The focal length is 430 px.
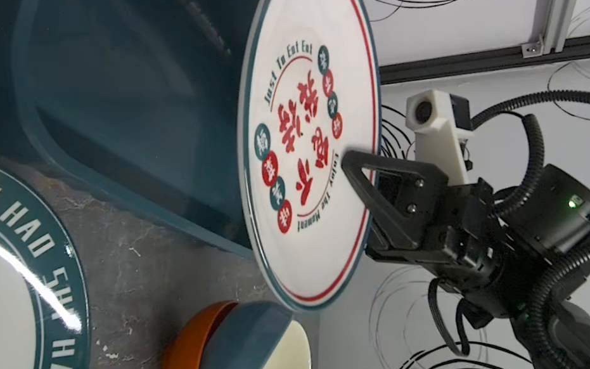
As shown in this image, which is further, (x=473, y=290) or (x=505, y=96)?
(x=505, y=96)

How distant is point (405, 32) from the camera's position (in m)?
0.863

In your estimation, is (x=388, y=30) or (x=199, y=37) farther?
(x=388, y=30)

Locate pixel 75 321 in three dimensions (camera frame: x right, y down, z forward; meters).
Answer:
(-0.133, 0.077, 0.247)

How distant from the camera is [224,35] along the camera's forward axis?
0.467 m

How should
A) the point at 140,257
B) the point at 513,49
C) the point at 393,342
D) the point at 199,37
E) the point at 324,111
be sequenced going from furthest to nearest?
the point at 513,49, the point at 393,342, the point at 199,37, the point at 140,257, the point at 324,111

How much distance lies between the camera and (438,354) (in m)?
0.796

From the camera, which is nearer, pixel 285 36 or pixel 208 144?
pixel 285 36

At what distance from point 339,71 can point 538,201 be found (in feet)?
0.639

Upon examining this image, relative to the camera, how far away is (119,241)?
32.4cm

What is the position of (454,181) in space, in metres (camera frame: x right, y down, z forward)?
(0.131, -0.004, 0.383)

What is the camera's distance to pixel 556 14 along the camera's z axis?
2.536 ft

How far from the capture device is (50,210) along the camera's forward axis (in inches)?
8.85

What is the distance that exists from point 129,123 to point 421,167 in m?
0.236

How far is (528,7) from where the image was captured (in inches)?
31.08

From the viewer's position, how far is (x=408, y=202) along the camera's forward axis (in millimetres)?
347

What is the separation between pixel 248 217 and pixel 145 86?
19.7 cm

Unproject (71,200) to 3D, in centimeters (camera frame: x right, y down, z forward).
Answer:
(-15.7, 1.0, 28.0)

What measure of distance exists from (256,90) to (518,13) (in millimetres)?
760

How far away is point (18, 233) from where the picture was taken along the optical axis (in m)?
0.216

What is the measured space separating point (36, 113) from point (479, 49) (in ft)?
2.951

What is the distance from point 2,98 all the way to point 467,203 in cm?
30.9

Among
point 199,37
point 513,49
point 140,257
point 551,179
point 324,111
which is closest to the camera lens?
point 324,111
